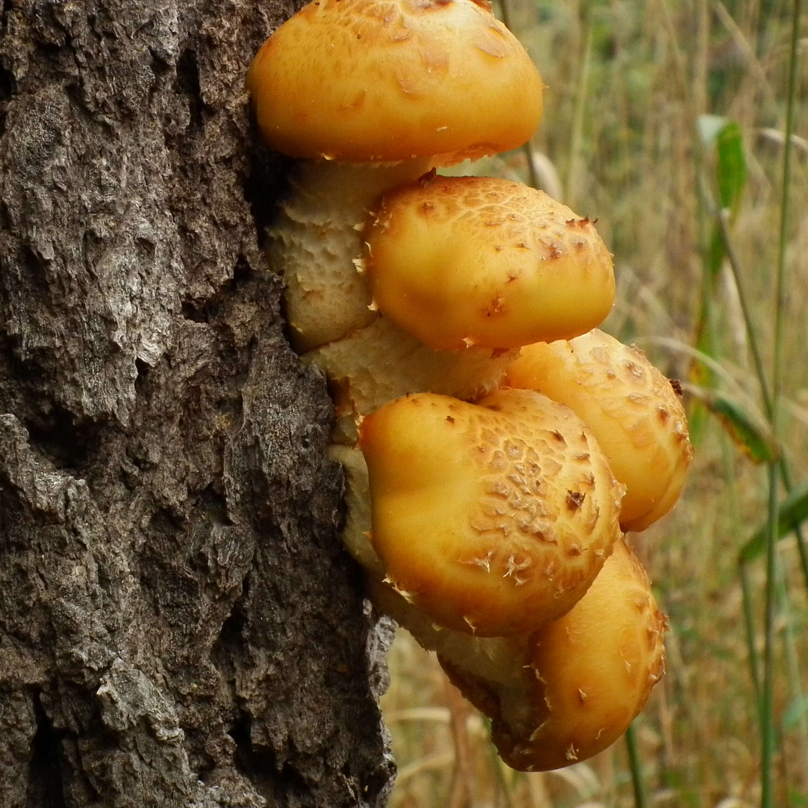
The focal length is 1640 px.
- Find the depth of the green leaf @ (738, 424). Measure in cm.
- Close to 50.1 centimetres.
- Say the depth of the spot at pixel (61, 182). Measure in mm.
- Somewhere near 369 millimetres.
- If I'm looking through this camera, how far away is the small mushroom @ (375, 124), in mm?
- Somewhere near 368 millimetres.
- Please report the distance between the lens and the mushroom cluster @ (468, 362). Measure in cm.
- Looks like 39.4 centimetres.
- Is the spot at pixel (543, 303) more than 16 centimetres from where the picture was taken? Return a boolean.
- True
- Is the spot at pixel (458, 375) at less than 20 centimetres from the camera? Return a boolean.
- False
